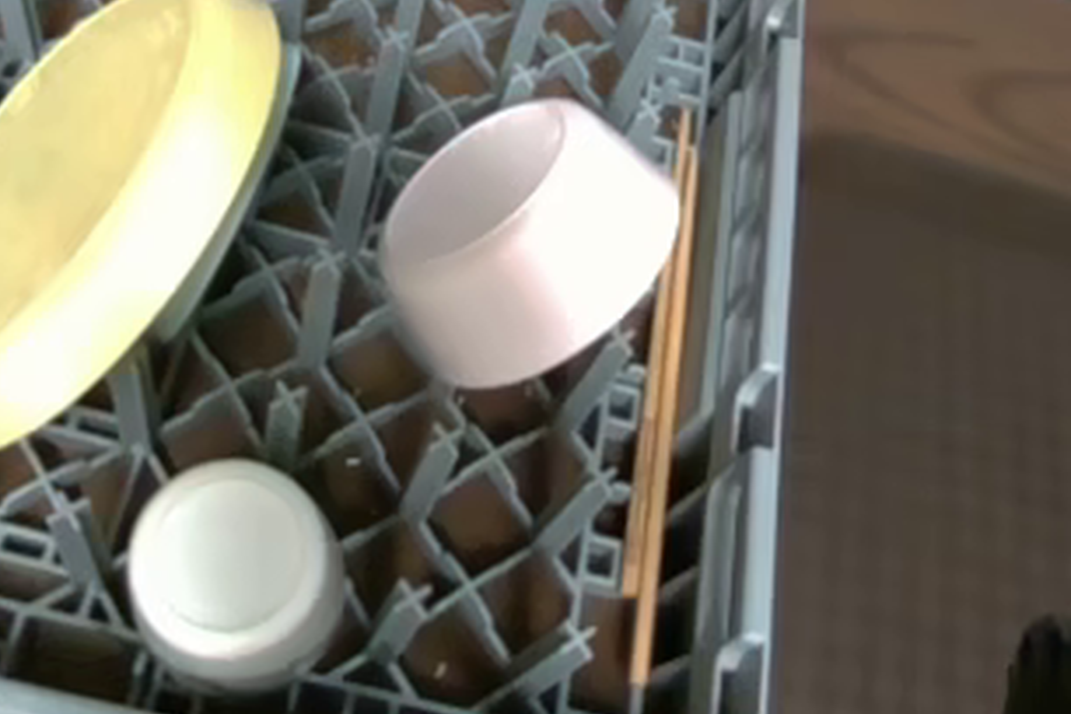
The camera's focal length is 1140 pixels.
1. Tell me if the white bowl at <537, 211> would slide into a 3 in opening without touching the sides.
No
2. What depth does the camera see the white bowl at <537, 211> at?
38.3 cm
